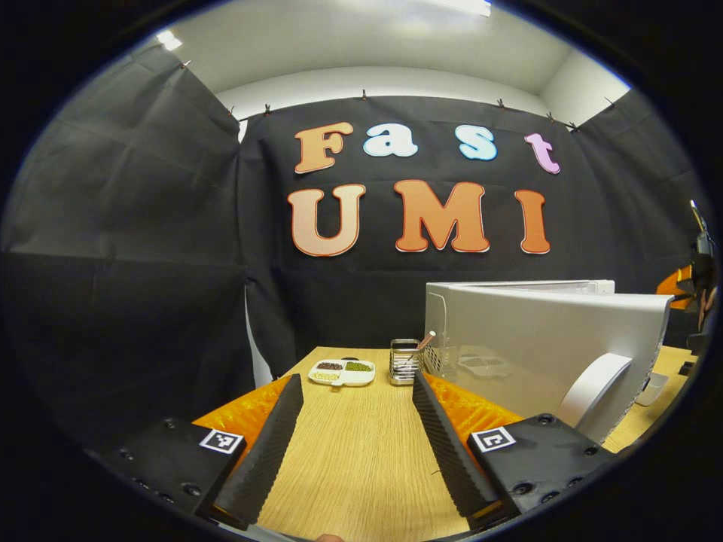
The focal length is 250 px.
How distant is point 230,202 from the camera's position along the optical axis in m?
0.893

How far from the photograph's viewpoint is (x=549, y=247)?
2.733 feet

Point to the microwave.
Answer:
(550, 339)

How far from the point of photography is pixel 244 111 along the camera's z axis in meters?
1.028

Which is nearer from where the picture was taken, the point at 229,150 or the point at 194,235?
the point at 194,235

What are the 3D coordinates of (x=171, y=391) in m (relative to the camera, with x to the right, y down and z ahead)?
(-0.556, 0.402, 0.456)

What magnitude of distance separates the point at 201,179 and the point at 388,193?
0.740m

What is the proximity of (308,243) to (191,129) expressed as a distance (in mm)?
756

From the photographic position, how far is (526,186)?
2.803ft

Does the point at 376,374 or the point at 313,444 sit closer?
the point at 313,444

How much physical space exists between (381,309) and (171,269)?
753 mm

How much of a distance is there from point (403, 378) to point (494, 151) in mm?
1130

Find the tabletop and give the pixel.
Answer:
(353, 467)

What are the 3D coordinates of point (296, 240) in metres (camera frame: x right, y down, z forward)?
(-0.265, -0.142, 0.949)

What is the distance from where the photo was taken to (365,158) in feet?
3.098

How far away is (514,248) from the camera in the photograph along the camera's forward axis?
0.856 meters

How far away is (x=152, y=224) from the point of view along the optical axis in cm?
48.0

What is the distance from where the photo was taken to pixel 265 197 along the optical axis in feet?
3.243
